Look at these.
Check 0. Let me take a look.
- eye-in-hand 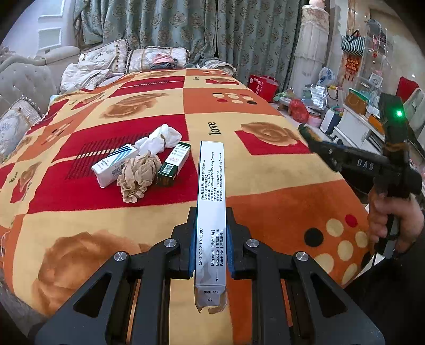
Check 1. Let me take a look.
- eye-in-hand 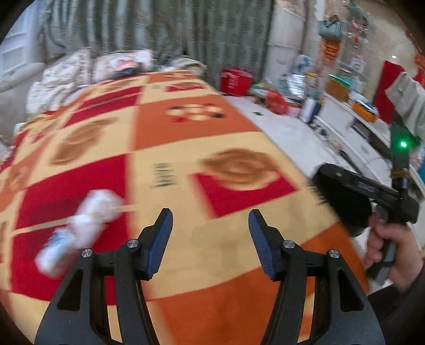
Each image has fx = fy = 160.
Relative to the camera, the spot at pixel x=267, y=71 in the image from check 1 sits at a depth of 1947 millimeters.
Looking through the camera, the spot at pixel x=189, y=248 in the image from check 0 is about 74 millimeters away.
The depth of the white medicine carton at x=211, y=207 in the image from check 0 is 101 millimeters.
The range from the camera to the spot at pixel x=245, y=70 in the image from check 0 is 1925 millimeters.
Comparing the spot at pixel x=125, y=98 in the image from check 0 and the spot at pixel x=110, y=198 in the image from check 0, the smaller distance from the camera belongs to the spot at pixel x=110, y=198 in the image from check 0.
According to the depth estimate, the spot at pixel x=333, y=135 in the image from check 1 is 1345 millimeters from the camera.
